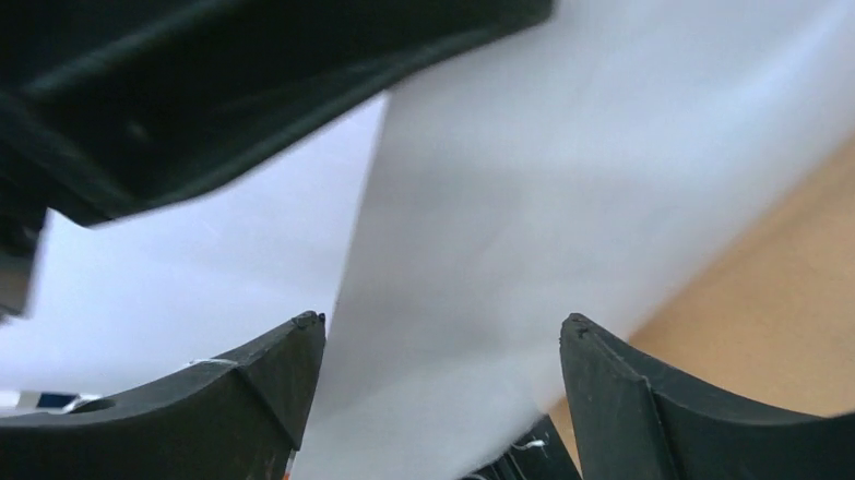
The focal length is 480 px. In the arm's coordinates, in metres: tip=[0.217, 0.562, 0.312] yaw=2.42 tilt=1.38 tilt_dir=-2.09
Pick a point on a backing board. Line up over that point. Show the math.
Backing board: pixel (830, 273)
Spot straight below the gripper: (733, 404)
Offset right in the picture: about 0.078 m
Offset up in the picture: about 0.074 m
Picture right, in the arm's axes = (cos(yaw), sin(yaw)) = (cos(2.42), sin(2.42)) = (-0.751, 0.661)
Picture up, in the arm's axes = (-sin(yaw), cos(yaw)) = (-0.661, -0.751)
Move = offset right * picture right + offset up * picture up = 0.078 * (-0.751, 0.661) + 0.074 * (-0.661, -0.751) = (-0.107, -0.004) m
Goal = tip + move = (0.217, 0.562) + (-0.107, -0.004) = (0.110, 0.558) m
Distance to move = sqrt((-0.107)^2 + (-0.004)^2) = 0.107 m
Lined up before moving (within 0.02 m)? 0.107 >= 0.02, so no
